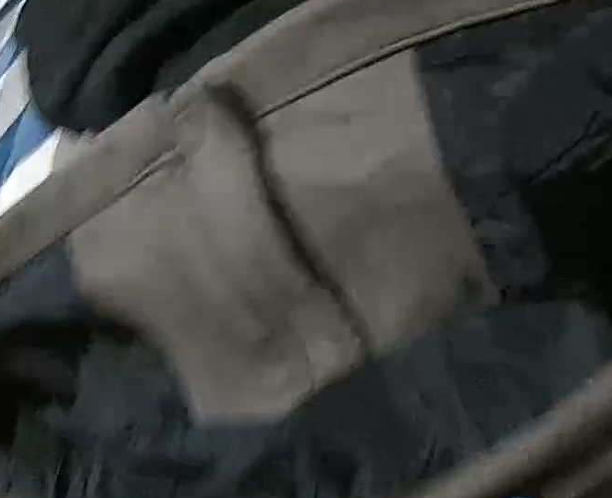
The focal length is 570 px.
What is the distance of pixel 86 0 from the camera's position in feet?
1.313

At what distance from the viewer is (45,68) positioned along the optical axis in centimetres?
47.7

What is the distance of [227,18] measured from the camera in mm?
287

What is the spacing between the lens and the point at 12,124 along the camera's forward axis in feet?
2.203

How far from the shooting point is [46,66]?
0.471 meters

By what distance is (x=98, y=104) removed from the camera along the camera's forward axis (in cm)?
38.2

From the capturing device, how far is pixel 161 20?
1.011 feet
